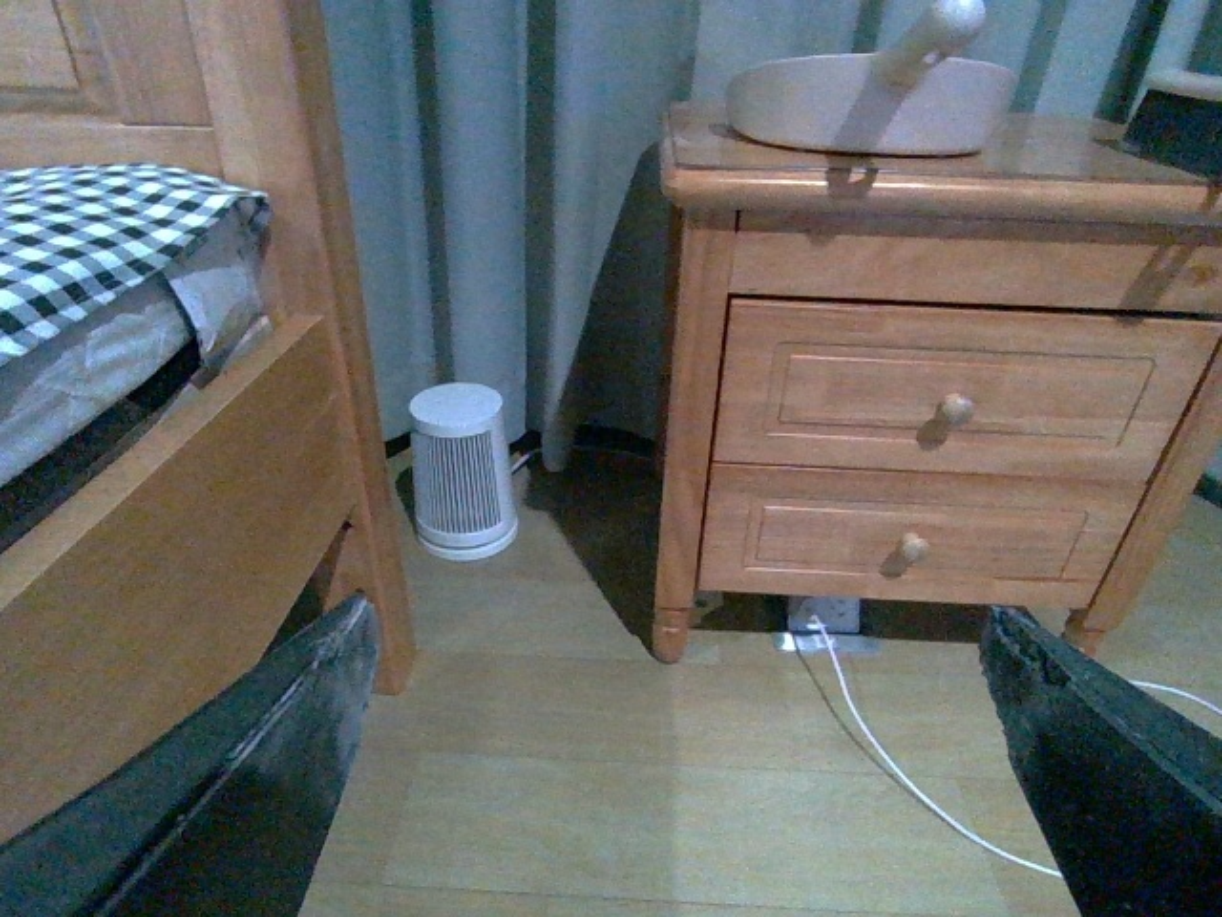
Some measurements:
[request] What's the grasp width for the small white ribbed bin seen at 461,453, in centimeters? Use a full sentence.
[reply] The width of the small white ribbed bin seen at 461,453 is 11 centimeters.
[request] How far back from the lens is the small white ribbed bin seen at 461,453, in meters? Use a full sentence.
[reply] From where the picture was taken, the small white ribbed bin seen at 461,453 is about 0.87 meters away.
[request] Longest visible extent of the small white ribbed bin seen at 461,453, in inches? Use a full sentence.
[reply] At full length, the small white ribbed bin seen at 461,453 measures close to 8 inches.
